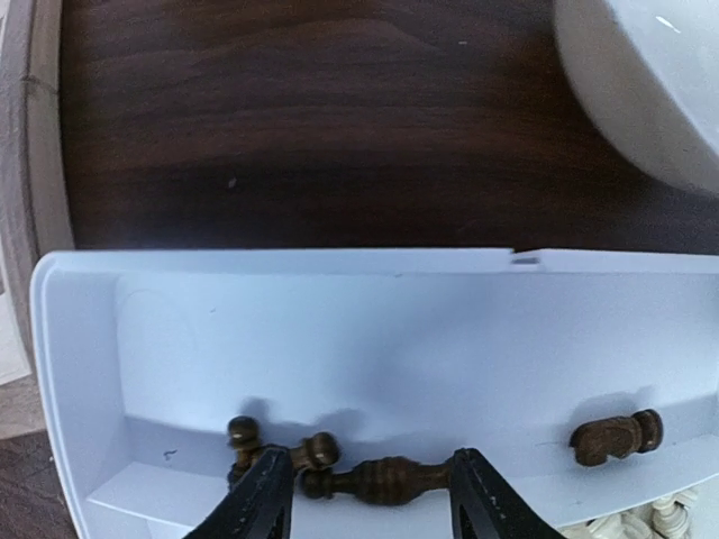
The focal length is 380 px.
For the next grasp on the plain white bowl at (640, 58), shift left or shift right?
right

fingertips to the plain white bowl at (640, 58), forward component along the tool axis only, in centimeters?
1.2

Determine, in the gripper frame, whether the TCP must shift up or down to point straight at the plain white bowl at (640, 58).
up

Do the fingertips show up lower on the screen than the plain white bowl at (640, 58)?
yes

